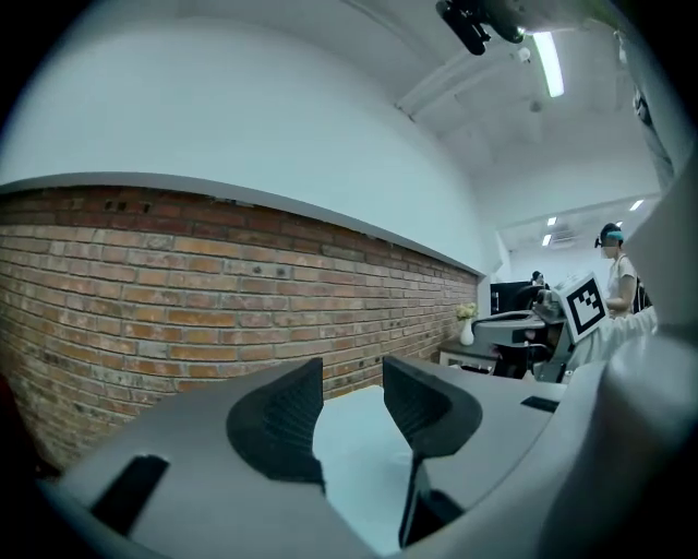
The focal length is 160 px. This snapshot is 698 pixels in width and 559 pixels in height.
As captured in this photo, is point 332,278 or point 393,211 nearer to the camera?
point 332,278

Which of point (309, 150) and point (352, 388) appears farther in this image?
point (352, 388)

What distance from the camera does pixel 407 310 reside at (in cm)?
97.5

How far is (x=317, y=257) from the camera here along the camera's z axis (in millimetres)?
672

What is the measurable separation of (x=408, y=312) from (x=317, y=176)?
0.876 m

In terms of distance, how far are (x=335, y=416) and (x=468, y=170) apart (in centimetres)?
329.2

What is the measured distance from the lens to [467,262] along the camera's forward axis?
1.390 metres

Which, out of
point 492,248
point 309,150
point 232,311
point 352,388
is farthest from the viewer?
point 492,248

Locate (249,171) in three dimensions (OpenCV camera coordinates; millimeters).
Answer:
(-311, -327, 405)

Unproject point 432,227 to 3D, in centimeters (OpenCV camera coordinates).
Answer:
(54.6, -34.2, 101.1)

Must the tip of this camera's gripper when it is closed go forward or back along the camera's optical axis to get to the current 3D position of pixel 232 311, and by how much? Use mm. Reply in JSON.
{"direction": "forward", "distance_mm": 363}

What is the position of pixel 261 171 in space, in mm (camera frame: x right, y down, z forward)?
(-282, -336, 428)

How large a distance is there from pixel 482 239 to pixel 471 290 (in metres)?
0.829

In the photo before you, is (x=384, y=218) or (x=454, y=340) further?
(x=454, y=340)

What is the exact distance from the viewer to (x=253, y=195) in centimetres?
45.0

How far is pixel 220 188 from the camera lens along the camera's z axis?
1.263 ft

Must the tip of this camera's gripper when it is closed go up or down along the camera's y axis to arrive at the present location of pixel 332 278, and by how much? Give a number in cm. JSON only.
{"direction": "up", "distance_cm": 5.2}

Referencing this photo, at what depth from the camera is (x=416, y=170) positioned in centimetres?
100.1

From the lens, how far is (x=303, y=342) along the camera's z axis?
1.973ft

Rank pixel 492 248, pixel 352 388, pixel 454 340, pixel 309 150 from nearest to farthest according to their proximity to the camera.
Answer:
pixel 309 150, pixel 352 388, pixel 454 340, pixel 492 248

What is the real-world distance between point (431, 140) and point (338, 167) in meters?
1.572

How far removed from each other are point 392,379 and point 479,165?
3.199 meters

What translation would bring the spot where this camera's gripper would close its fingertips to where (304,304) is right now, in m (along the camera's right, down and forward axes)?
(-0.187, 0.046, 0.512)

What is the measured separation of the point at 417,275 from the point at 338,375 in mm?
784

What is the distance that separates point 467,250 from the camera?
4.697 feet

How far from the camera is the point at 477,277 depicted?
1.956 metres

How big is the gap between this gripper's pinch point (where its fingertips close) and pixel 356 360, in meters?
0.703
